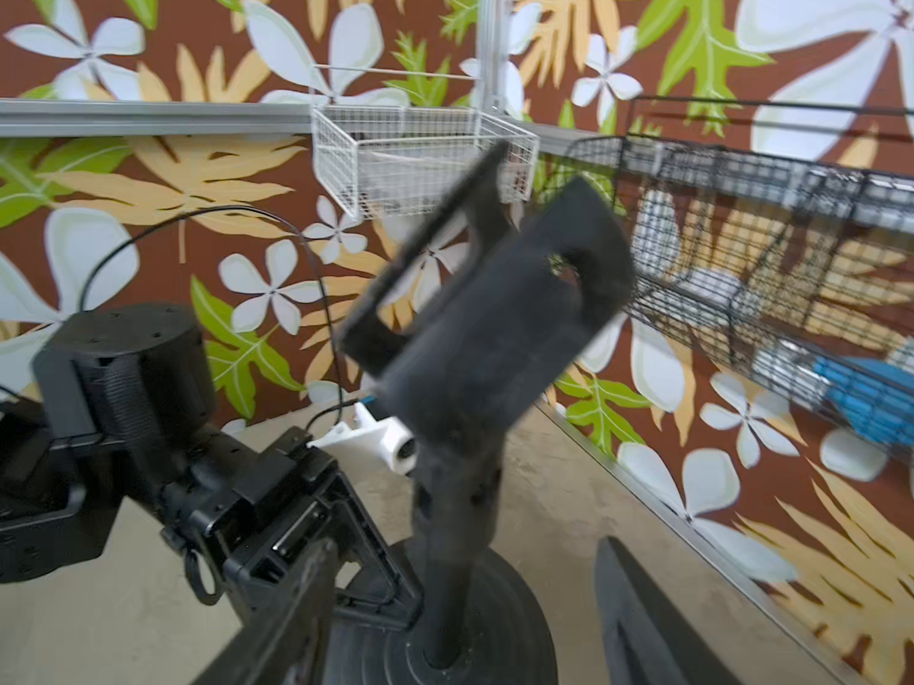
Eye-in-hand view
How far off is the black round base disc from the hand's fingertips (inches)? Answer: 5.2 inches.
